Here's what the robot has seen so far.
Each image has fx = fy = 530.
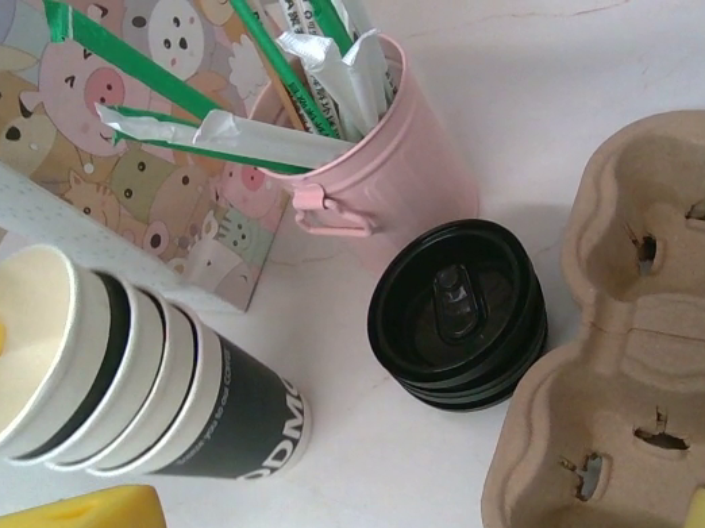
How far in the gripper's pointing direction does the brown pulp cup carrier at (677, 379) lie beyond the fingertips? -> Approx. 0.096m.
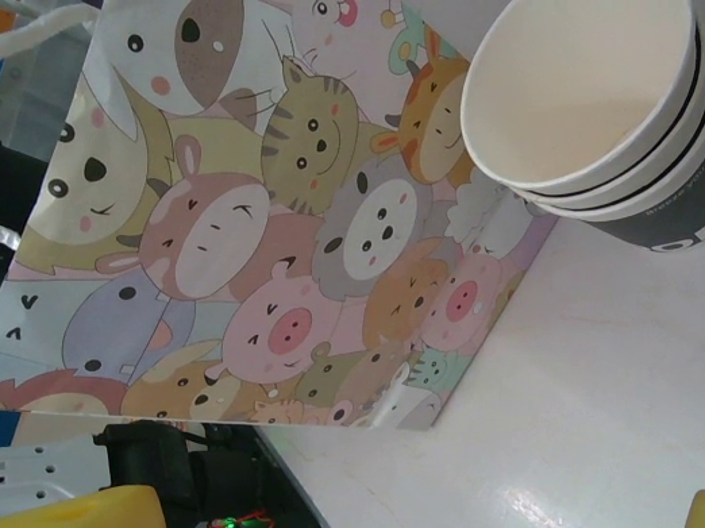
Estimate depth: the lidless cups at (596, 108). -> Approx. 0.239m.
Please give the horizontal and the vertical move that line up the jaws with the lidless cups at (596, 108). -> 0.078m right, then 0.052m up.
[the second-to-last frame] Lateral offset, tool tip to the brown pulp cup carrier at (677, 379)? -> 0.093m right.
